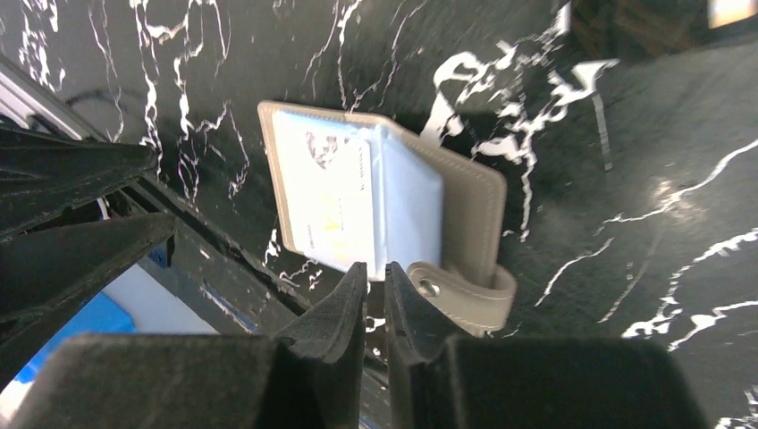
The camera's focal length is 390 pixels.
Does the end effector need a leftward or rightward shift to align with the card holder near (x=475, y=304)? right
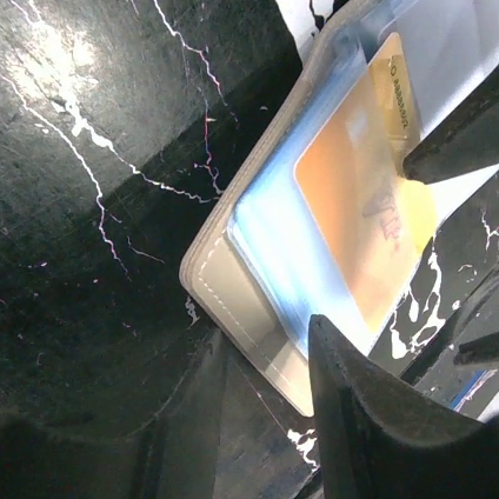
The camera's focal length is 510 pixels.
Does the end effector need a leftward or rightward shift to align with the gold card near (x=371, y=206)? right
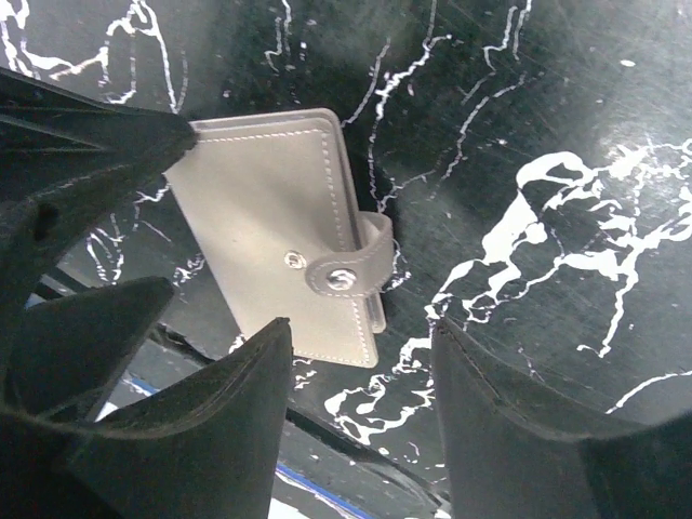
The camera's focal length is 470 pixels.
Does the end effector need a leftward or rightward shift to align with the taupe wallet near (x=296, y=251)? left
